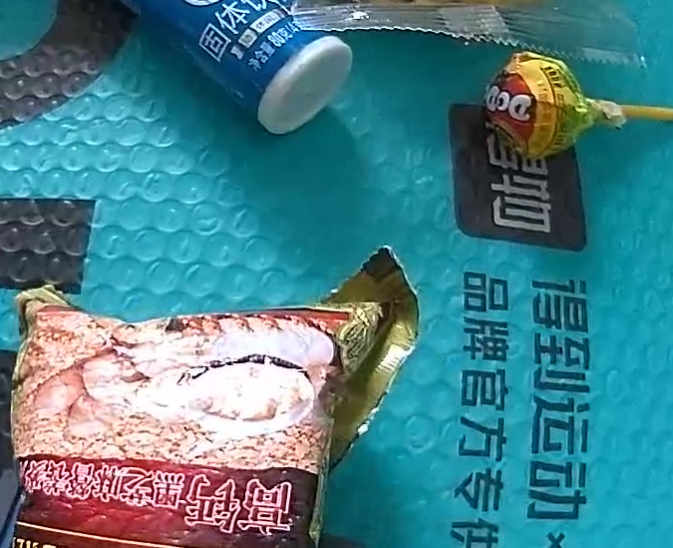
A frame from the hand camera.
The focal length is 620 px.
- distance camera to the surface at (348, 172) (cm): 15.0
- distance the surface at (116, 87) to the surface at (608, 72) (cm): 14.8
- the surface at (168, 321) camera range (cm): 9.8
- viewer distance to the surface at (572, 414) (cm): 13.8
- deeper of the surface at (589, 271) and the surface at (608, 72): surface at (608, 72)
- the surface at (477, 430) depth estimate (cm): 13.4
